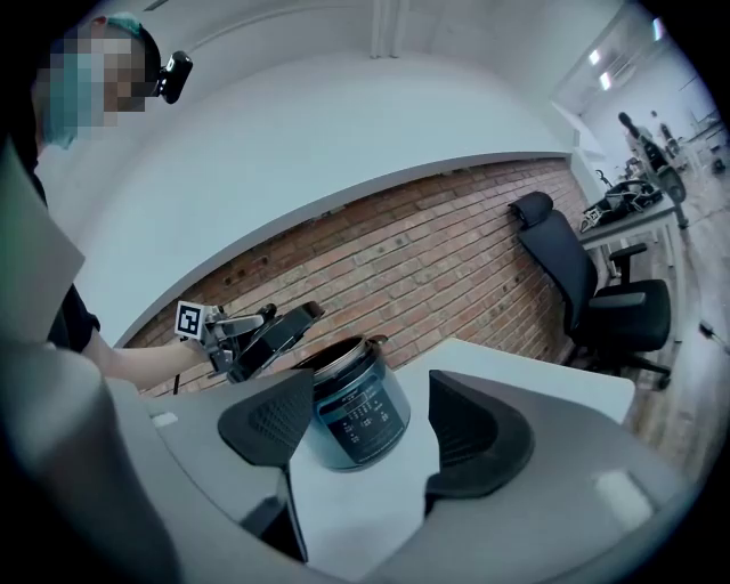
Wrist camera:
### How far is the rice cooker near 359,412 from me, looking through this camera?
That's 23.3 centimetres.

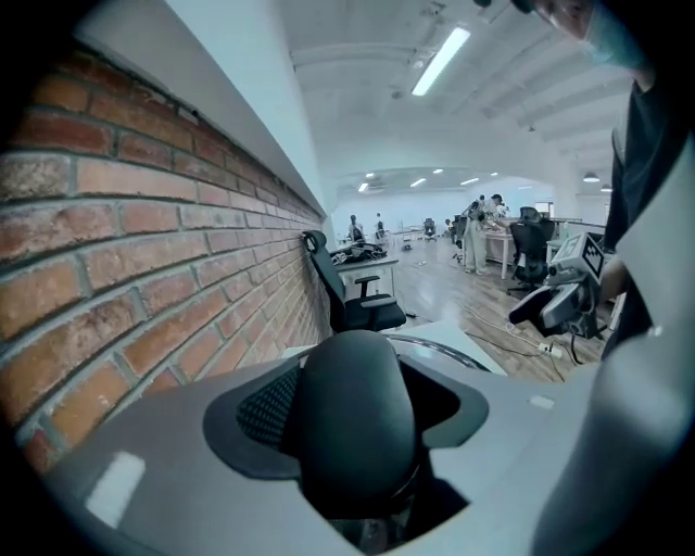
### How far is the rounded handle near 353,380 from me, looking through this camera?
That's 8.4 centimetres.

